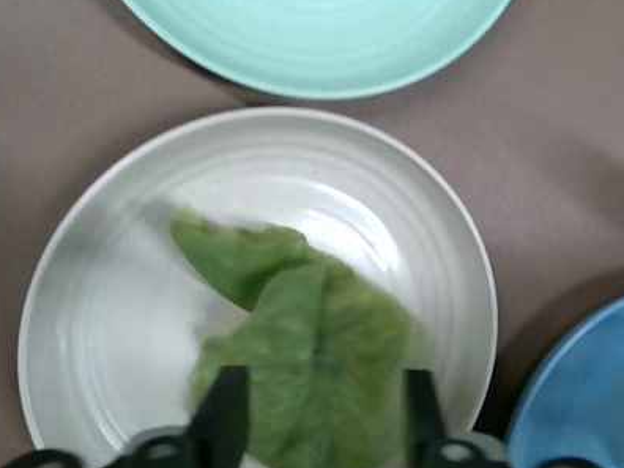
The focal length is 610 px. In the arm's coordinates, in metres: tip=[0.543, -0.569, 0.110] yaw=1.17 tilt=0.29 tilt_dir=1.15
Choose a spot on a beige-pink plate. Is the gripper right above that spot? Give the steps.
Beige-pink plate: at (106, 309)
Going straight down, the gripper lands at: (274, 319)
Offset right in the picture ≈ -0.065 m
Offset up in the picture ≈ 0.008 m
Picture right, in the arm's axes = (cos(yaw), sin(yaw)) = (cos(1.17), sin(1.17)) = (0.390, 0.921)
Picture up, in the arm's axes = (-sin(yaw), cos(yaw)) = (-0.921, 0.390)
Move = offset right × picture right + offset up × picture up = -0.065 × (0.390, 0.921) + 0.008 × (-0.921, 0.390) = (-0.033, -0.057) m
Target = tip + move = (0.543, -0.569) + (-0.033, -0.057) = (0.510, -0.626) m
Distance to move = √((-0.033)² + (-0.057)²) = 0.066 m
Lined up (within 0.02 m)? 0.066 ≥ 0.02, so no
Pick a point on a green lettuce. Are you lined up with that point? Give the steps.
Green lettuce: at (306, 366)
Going straight down, the gripper lands at: (274, 319)
Offset right in the picture ≈ 0.014 m
Offset up in the picture ≈ -0.022 m
Picture right, in the arm's axes = (cos(yaw), sin(yaw)) = (cos(1.17), sin(1.17)) = (0.390, 0.921)
Picture up, in the arm's axes = (-sin(yaw), cos(yaw)) = (-0.921, 0.390)
Move = offset right × picture right + offset up × picture up = 0.014 × (0.390, 0.921) + (-0.022) × (-0.921, 0.390) = (0.026, 0.004) m
Target = tip + move = (0.543, -0.569) + (0.026, 0.004) = (0.569, -0.565) m
Distance to move = √(0.026² + 0.004²) = 0.026 m
Lined up (within 0.02 m)? 0.026 ≥ 0.02, so no
